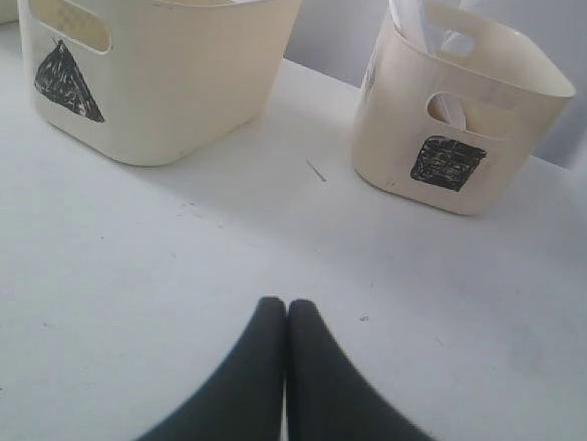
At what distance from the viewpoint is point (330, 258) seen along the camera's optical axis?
410 mm

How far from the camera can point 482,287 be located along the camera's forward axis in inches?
16.96

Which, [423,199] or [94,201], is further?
[423,199]

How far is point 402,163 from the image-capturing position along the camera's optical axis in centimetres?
48.3

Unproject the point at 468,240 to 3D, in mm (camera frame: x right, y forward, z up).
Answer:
(169, 485, -19)

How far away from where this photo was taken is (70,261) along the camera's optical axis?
1.113ft

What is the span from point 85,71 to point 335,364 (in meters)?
0.37

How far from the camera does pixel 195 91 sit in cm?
41.4

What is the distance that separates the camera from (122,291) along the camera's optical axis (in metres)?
0.33

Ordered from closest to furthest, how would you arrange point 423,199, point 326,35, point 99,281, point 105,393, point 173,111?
point 105,393
point 99,281
point 173,111
point 423,199
point 326,35

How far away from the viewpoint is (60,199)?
15.15 inches

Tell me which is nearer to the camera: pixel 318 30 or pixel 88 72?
pixel 88 72

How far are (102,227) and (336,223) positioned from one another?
0.652ft

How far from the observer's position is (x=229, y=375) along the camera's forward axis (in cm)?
8.3

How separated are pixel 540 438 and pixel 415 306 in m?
0.11

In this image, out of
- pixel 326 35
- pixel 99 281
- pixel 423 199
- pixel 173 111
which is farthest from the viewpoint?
pixel 326 35

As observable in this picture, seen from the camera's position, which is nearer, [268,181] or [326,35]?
[268,181]

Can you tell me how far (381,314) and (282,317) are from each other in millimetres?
277

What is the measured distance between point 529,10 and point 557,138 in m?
0.19

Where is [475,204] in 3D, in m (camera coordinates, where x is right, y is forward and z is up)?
(0.179, 0.493, 0.016)

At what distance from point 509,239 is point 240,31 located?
1.085 ft

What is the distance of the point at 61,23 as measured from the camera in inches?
15.10

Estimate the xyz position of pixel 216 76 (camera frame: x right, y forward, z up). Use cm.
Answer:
(-6.7, 42.5, 12.5)
